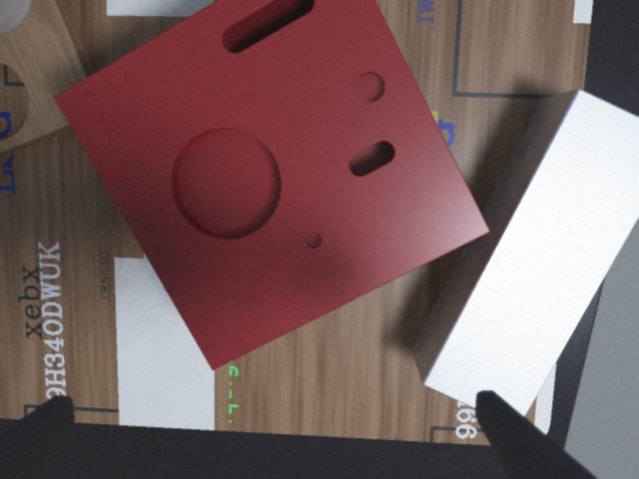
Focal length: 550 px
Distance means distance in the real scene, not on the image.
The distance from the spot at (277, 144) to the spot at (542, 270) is 13.2 centimeters.
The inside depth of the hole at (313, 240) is 0.4 centimeters.
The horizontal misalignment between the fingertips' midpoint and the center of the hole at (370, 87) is 9.6 centimeters.
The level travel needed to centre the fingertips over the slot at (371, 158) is 7.0 centimeters.
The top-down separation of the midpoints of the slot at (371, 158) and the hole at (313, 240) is 4.1 centimeters.
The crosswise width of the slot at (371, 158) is 0.9 centimeters.
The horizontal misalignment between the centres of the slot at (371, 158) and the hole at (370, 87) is 2.8 centimeters.
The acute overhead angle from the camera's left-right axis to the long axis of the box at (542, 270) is 65°.
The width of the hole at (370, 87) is 1.2 centimeters.
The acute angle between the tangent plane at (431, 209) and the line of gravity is 90°.
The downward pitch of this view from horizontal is 81°.
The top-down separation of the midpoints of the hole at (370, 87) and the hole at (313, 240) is 6.5 centimeters.
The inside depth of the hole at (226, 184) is 1.0 centimeters.
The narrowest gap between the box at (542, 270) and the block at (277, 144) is 1.2 centimeters.
